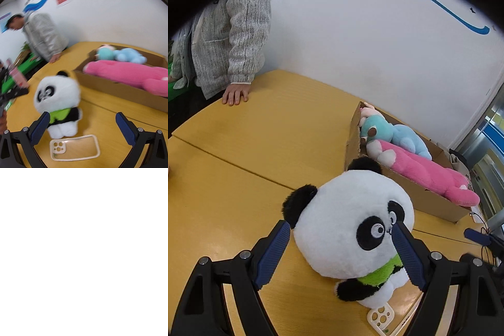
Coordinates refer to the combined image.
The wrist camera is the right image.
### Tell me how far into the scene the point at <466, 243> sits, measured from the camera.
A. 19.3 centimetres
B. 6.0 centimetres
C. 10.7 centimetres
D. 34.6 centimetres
D.

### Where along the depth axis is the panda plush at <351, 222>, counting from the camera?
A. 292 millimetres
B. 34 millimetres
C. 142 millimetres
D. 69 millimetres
C.

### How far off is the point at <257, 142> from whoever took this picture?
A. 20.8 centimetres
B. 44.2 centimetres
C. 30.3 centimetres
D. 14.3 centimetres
C.

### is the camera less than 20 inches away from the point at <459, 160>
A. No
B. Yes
A.

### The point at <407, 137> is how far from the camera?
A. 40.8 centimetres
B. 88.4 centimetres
A.

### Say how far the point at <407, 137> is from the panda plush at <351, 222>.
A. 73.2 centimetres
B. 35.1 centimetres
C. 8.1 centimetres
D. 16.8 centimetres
B.

